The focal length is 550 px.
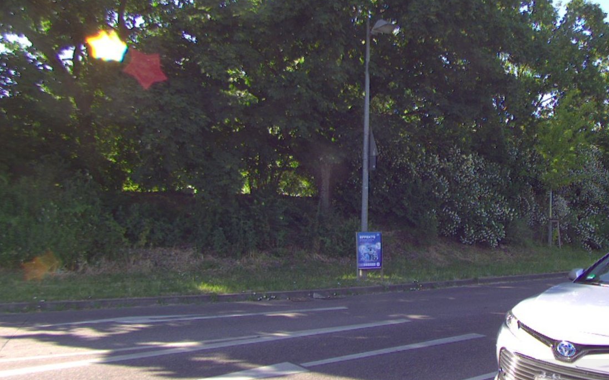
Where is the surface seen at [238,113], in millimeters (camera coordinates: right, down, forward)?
(-1540, -1781, 13799)

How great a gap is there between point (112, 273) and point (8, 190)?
3.21m

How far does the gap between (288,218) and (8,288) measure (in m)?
7.43

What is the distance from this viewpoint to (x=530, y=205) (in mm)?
23336

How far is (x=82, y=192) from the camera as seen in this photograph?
14.2 metres

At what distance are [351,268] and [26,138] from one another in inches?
372

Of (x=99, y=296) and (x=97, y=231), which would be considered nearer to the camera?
(x=99, y=296)

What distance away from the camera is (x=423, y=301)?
1057 centimetres

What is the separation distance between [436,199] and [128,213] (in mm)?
10757

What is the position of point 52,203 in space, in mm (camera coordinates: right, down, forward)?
(-5693, 329, 13507)

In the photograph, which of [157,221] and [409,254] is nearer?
[157,221]

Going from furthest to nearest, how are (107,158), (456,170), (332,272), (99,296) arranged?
(456,170), (107,158), (332,272), (99,296)

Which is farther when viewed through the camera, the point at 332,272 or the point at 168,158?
the point at 332,272

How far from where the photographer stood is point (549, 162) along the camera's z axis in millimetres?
21865

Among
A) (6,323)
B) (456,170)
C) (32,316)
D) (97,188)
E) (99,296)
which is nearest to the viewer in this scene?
(6,323)

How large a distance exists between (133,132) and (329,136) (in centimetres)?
587

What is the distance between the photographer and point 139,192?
16966mm

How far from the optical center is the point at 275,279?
1253cm

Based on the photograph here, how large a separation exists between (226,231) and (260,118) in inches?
127

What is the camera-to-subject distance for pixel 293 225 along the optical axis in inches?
670

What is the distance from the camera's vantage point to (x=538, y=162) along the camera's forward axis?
22.0 metres

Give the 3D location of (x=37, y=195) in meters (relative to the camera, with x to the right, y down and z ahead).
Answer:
(-6.20, 0.16, 13.91)

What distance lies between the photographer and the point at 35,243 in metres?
12.6
